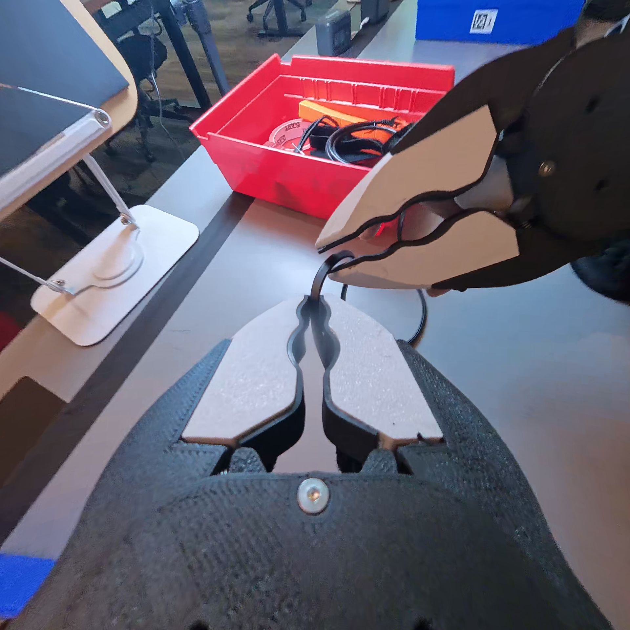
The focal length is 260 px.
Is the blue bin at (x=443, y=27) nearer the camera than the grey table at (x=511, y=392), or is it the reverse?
the grey table
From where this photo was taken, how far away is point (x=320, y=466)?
24.4 centimetres
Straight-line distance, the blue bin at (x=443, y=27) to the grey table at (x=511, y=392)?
74.0 centimetres
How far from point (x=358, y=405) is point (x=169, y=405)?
5.1 centimetres
